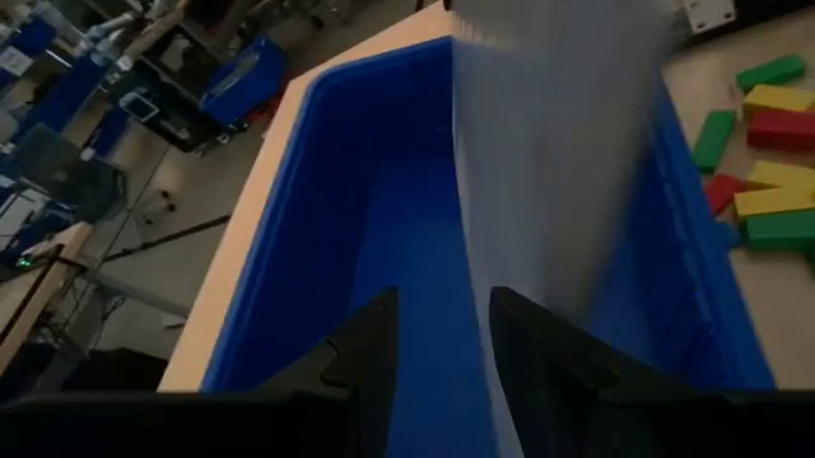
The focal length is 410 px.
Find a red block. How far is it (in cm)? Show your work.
Pixel: (782, 129)
Opposite edges: (781, 111), (781, 149)
Size in the image = 149 - 111 = 38 px
Physical size: about 4.4 cm
Depth = focal length * physical size / size in the image = 410 * 4.4 / 38 = 47.5 cm
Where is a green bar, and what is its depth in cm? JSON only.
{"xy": [777, 71], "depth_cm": 51.0}
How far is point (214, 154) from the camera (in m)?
3.677
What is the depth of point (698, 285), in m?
0.285
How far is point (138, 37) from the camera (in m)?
3.040
